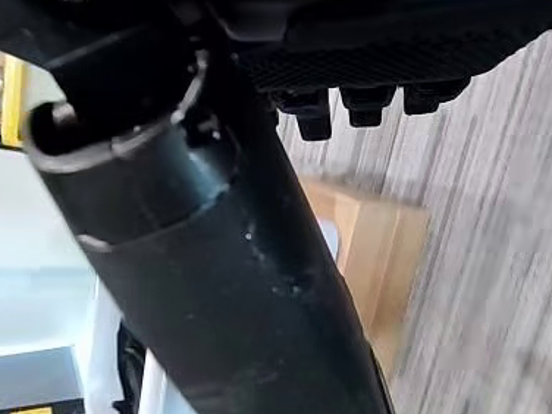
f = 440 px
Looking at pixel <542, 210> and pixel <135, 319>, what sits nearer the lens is pixel <135, 319>.
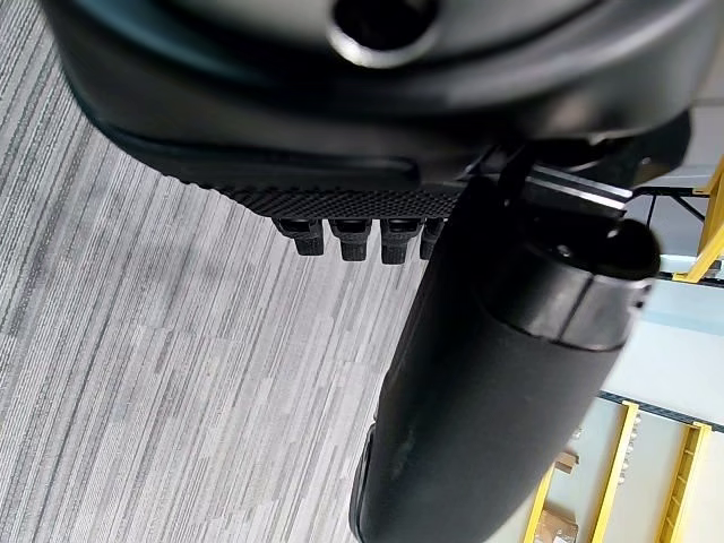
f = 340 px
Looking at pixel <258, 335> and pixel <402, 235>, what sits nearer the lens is pixel <402, 235>.
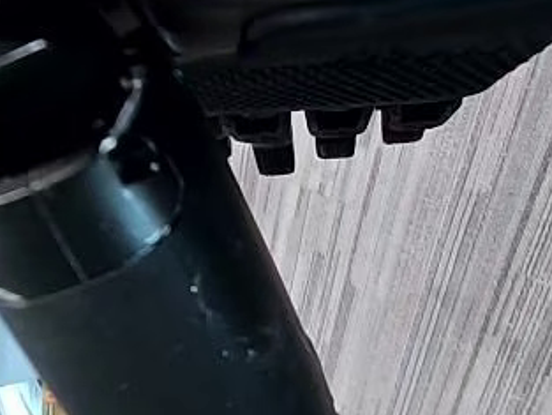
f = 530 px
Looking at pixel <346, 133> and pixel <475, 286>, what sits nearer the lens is pixel <346, 133>.
